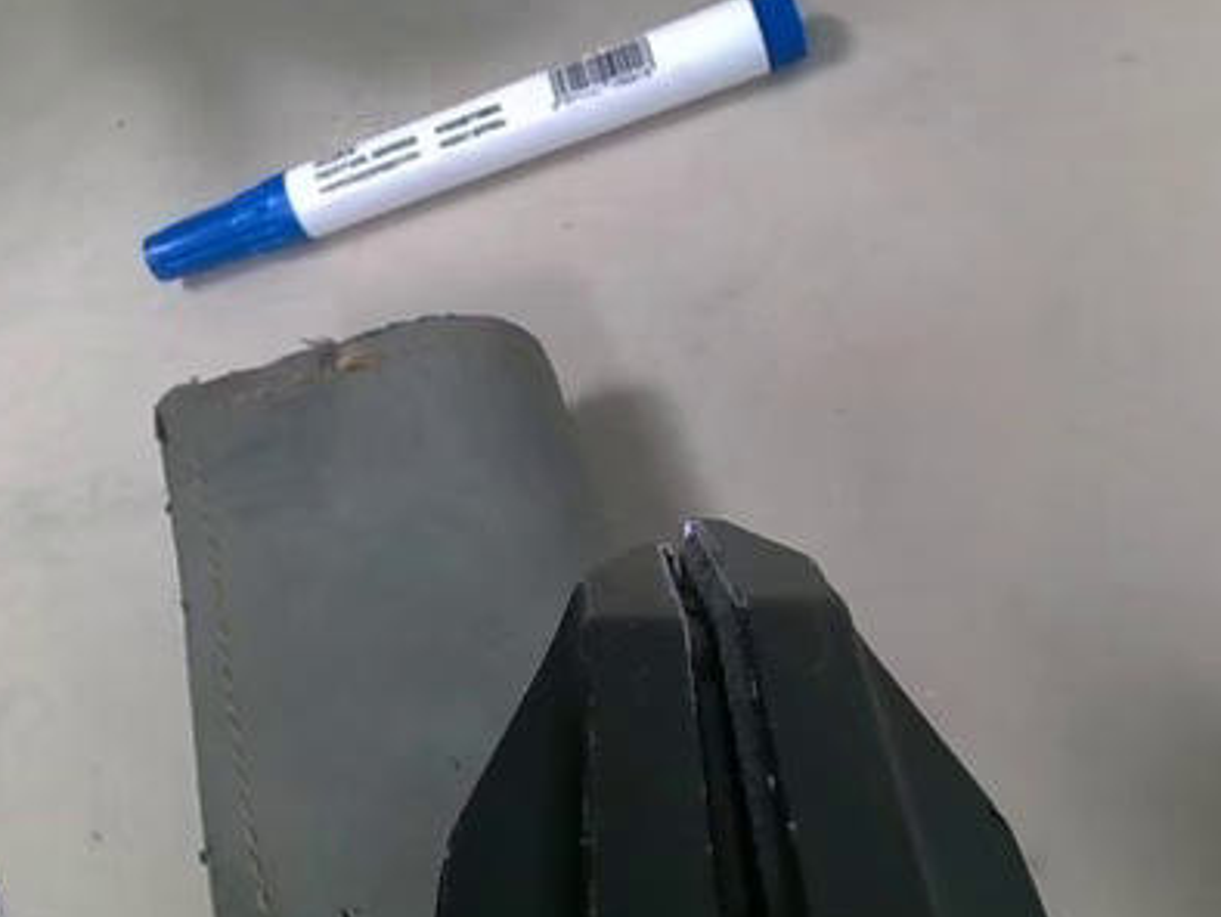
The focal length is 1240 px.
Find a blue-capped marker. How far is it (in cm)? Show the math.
Location: (726, 44)
Edges: (147, 262), (800, 17)
Apparent span = √((800 - 147)² + (262 - 17)²) = 697 px
Physical span ≈ 12.3 cm
Depth = focal length × physical span / apparent span = 1240 × 12.3 / 697 = 21.9 cm
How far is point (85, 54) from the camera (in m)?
0.283
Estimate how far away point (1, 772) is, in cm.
19.8
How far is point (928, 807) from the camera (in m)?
0.067
